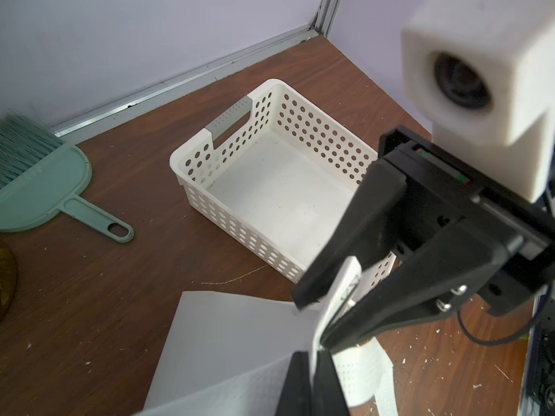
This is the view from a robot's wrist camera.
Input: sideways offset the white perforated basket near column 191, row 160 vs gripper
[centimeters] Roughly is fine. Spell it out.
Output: left: fourteen centimetres
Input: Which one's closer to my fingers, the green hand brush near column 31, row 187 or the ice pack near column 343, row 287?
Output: the ice pack
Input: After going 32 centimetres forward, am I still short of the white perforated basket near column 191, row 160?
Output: nope
